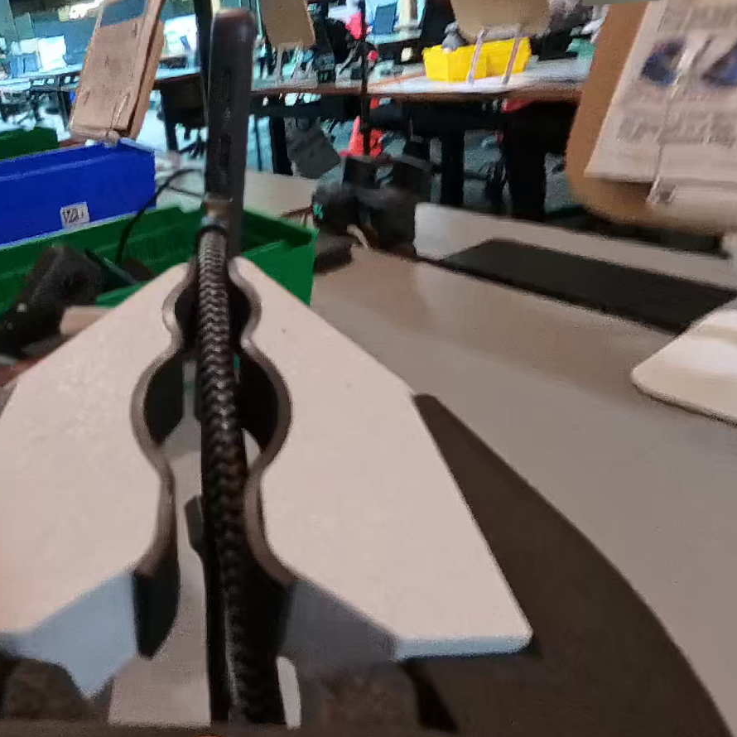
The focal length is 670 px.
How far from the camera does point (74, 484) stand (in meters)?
0.075

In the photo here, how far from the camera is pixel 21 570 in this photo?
0.212 feet

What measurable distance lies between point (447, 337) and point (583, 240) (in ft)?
0.924

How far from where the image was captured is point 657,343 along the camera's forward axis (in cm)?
58.2

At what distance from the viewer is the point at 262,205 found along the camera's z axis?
1.021 meters

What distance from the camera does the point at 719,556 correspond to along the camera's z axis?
0.381m

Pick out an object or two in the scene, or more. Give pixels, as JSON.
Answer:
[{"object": "black cable", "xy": [219, 395]}]

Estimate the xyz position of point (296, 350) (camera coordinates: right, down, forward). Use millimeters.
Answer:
(-12, -3, 103)

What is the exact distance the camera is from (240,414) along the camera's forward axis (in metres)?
0.110

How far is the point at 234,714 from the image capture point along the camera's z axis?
0.096 meters

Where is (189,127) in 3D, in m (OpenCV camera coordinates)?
(-1.340, -1.774, 4.592)

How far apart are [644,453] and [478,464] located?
0.394 m

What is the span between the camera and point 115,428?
83 mm
